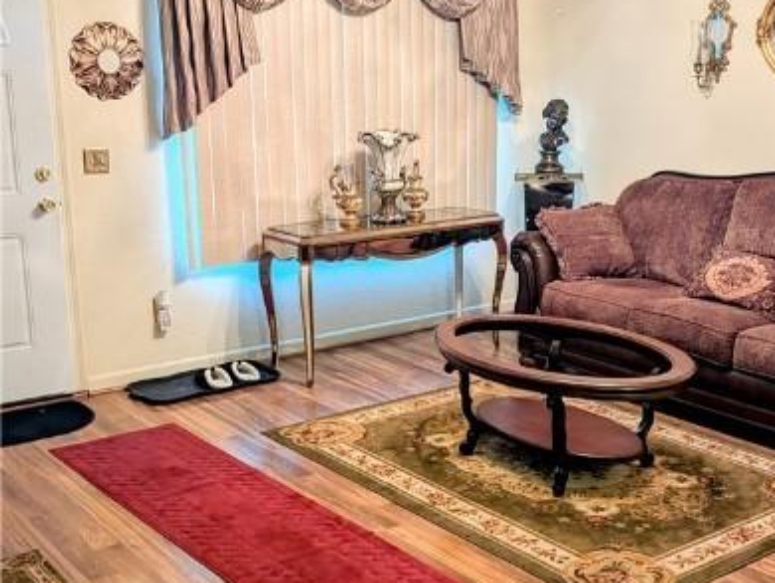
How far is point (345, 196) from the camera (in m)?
5.594
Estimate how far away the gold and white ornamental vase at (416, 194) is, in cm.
585.9
